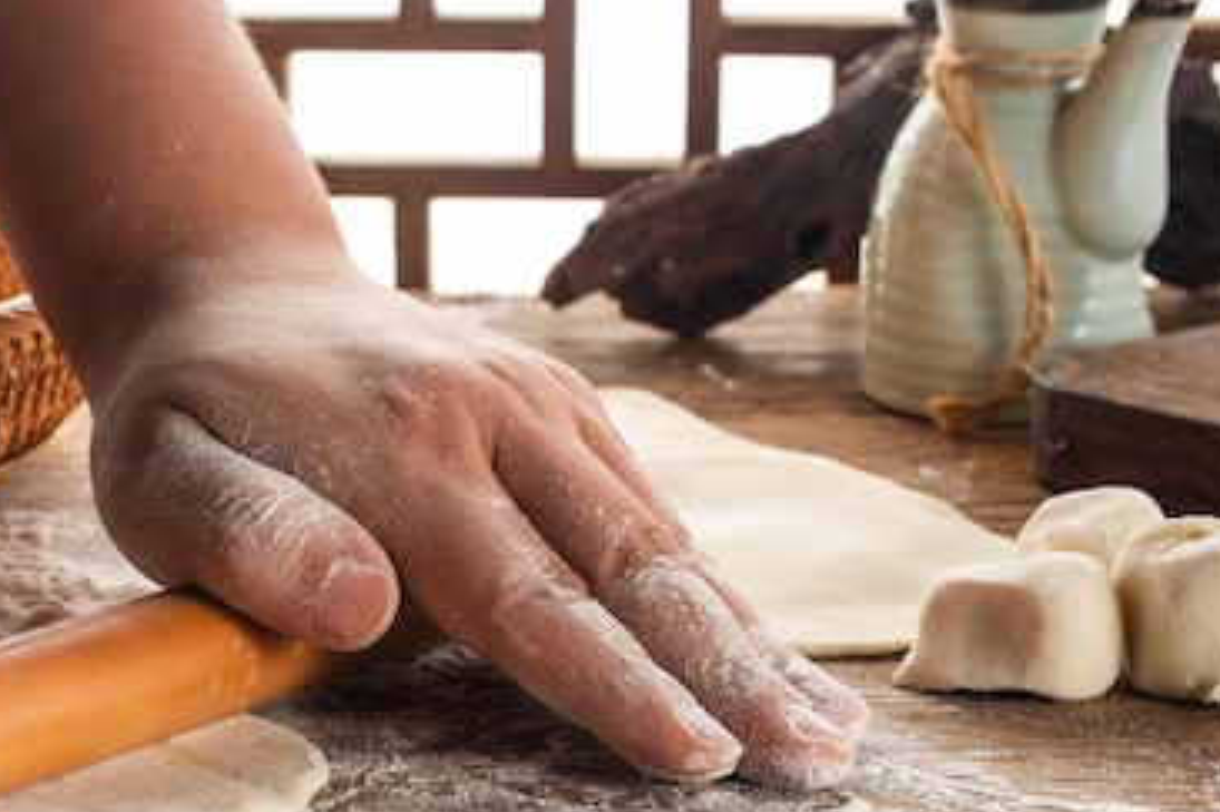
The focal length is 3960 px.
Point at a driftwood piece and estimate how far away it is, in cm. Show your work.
Position in the image: (750, 208)
Edge pixels: (556, 305), (930, 38)
Size in the image = sqrt((930 - 556)**2 + (305 - 38)**2) = 460 px
Physical size ~ 18.7 cm
Depth = focal length * physical size / size in the image = 3960 * 18.7 / 460 = 161.0 cm
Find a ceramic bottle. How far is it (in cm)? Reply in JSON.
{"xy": [1047, 168], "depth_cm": 145.9}
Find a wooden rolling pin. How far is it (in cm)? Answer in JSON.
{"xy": [118, 683], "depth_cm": 112.2}
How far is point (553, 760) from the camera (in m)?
1.150
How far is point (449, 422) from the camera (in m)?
1.166
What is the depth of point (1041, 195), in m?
1.460
